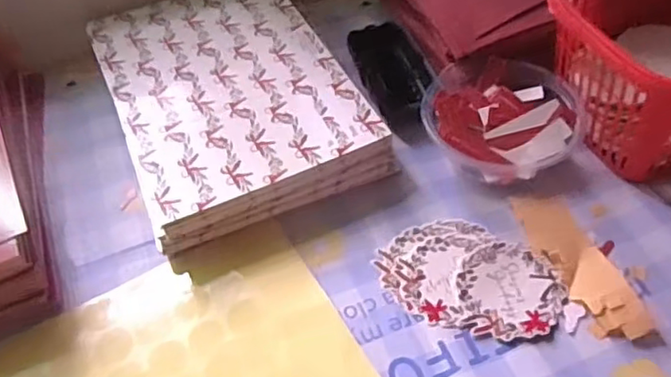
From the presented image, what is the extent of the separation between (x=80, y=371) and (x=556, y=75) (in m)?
0.397

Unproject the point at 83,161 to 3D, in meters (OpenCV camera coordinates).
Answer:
(-0.208, -0.023, 0.513)

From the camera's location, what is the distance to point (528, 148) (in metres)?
0.452

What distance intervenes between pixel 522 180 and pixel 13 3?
1.527 ft

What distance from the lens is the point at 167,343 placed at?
402 mm

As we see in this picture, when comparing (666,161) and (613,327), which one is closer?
(613,327)

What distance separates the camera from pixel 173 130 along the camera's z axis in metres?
0.471

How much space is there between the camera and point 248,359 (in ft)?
1.282

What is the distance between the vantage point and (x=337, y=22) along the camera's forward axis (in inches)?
23.99

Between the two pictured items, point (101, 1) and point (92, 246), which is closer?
point (92, 246)

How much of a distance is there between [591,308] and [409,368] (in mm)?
121

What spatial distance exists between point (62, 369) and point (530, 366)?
11.59 inches

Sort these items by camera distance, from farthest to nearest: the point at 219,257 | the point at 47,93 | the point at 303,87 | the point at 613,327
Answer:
1. the point at 47,93
2. the point at 303,87
3. the point at 219,257
4. the point at 613,327

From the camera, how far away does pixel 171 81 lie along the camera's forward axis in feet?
1.670

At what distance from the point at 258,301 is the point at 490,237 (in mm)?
166

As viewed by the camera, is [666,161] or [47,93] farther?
[47,93]

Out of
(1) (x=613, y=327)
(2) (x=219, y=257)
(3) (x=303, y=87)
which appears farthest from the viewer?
(3) (x=303, y=87)

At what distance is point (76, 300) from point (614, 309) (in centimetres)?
35.6

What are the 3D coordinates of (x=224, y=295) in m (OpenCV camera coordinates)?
(-0.076, 0.073, 0.424)

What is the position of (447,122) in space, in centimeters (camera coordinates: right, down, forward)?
(8.4, -5.0, 46.3)

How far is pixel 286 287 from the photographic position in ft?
1.392

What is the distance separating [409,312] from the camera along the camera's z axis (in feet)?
1.325

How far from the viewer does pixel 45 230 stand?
0.462m
